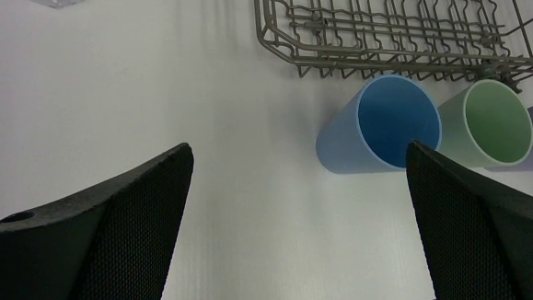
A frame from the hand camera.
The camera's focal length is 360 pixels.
Would shifting the blue cup near (383, 103) to the right, in the camera's view, reduce its clearance from the green cup near (488, 131)? yes
If the robot kept only the right half of the image, would the green cup near (488, 131) still be visible? yes
With the gripper at the image centre, which of its sides is less likely to bump the blue cup near (383, 103), right or left? left
